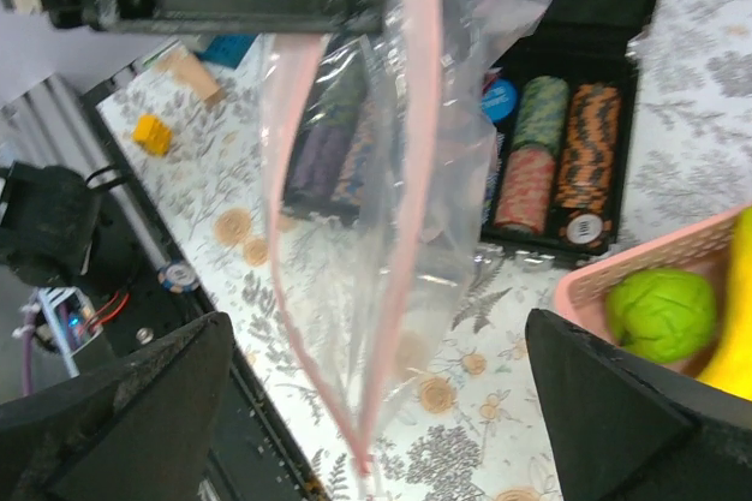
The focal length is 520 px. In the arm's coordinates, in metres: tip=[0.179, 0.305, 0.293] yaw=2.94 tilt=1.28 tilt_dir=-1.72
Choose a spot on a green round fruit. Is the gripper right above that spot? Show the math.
Green round fruit: at (661, 305)
Where the gripper would land: (454, 420)
Error right in the picture ~ 0.147 m
Error up in the picture ~ 0.064 m
Picture right, in the arm's axes = (cos(yaw), sin(yaw)) = (cos(2.94), sin(2.94)) = (-0.980, 0.200)
Picture up, in the arm's axes = (-sin(yaw), cos(yaw)) = (-0.200, -0.980)
Move = error right * picture right + error up * picture up = 0.147 * (-0.980, 0.200) + 0.064 * (-0.200, -0.980) = (-0.157, -0.033) m
New position = tip + move = (0.179, 0.305) + (-0.157, -0.033) = (0.022, 0.272) m
Distance to move = sqrt((-0.157)**2 + (-0.033)**2) = 0.160 m
Lined up (within 0.02 m)? 0.160 >= 0.02, so no
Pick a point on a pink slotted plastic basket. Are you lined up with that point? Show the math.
Pink slotted plastic basket: at (688, 249)
Where the gripper would land: (454, 420)
Error right in the picture ~ 0.178 m
Error up in the picture ~ 0.108 m
Picture right, in the arm's axes = (cos(yaw), sin(yaw)) = (cos(2.94), sin(2.94)) = (-0.980, 0.200)
Picture up, in the arm's axes = (-sin(yaw), cos(yaw)) = (-0.200, -0.980)
Move = error right * picture right + error up * picture up = 0.178 * (-0.980, 0.200) + 0.108 * (-0.200, -0.980) = (-0.196, -0.070) m
New position = tip + move = (0.179, 0.305) + (-0.196, -0.070) = (-0.017, 0.235) m
Distance to move = sqrt((-0.196)**2 + (-0.070)**2) = 0.208 m
Lined up (within 0.02 m)? 0.208 >= 0.02, so no
